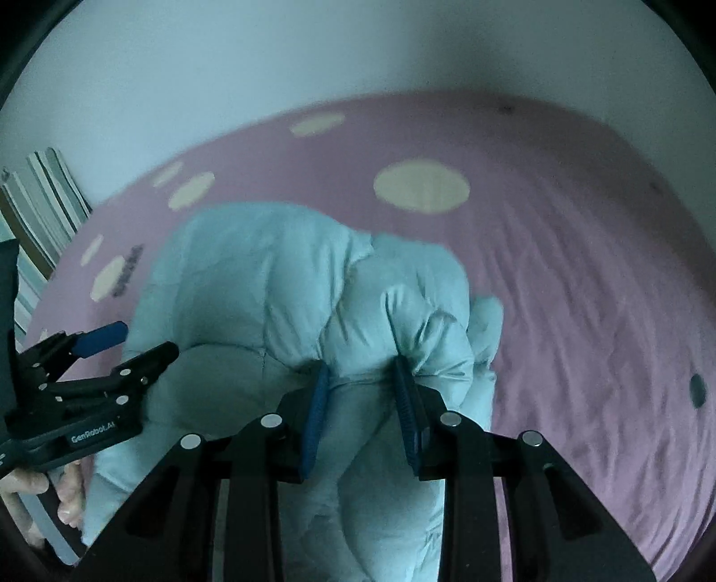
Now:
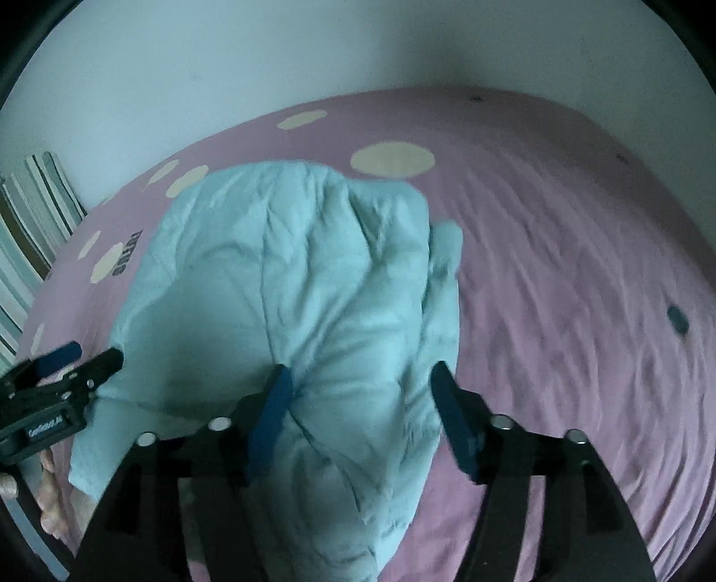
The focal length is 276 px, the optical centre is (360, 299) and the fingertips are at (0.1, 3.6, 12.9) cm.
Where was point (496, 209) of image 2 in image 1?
[537, 262]
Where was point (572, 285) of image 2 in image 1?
[607, 363]
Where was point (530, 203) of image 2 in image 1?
[571, 253]
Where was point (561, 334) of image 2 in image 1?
[589, 421]
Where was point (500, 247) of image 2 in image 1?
[540, 316]
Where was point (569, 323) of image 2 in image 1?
[599, 409]
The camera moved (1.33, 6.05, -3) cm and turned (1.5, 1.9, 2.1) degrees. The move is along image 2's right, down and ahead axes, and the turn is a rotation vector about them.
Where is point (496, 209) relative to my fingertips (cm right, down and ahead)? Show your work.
In image 1: (537, 262)
Lens distortion: too large to triangulate
Depth ≈ 25.3 cm
Right of the camera ≈ 14.3 cm
Down from the camera ≈ -9.4 cm
From the fingertips = (right, down, depth) - fingertips = (14.3, -9.4, 25.3) - (0.1, 3.6, 12.9) = (14.2, -13.0, 12.4) cm
Is that point where the fingertips would close? no
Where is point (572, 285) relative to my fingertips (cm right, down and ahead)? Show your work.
In image 1: (607, 363)
Lens distortion: too large to triangulate
Depth ≈ 18.8 cm
Right of the camera ≈ 18.5 cm
Down from the camera ≈ -1.3 cm
From the fingertips = (right, down, depth) - fingertips = (18.5, -1.3, 18.8) - (0.1, 3.6, 12.9) = (18.4, -4.9, 5.9) cm
Is that point where the fingertips would close? no
